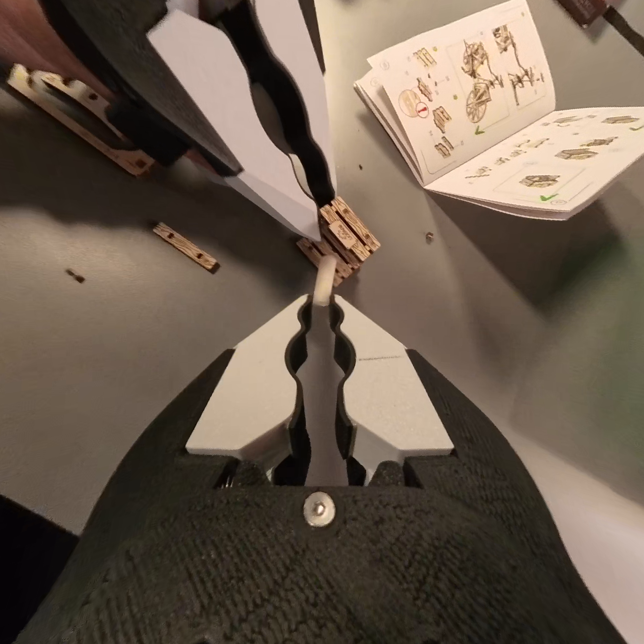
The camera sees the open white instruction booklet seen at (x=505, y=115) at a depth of 21.1 cm.
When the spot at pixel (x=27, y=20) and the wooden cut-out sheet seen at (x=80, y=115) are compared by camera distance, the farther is the wooden cut-out sheet seen at (x=80, y=115).
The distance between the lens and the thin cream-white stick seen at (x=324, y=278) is 14.8 cm.
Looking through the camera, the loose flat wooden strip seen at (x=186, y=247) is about 14.6 cm away.
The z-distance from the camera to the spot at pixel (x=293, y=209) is 13.1 cm.
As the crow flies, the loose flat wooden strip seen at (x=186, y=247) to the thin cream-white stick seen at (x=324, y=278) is 7.6 cm.
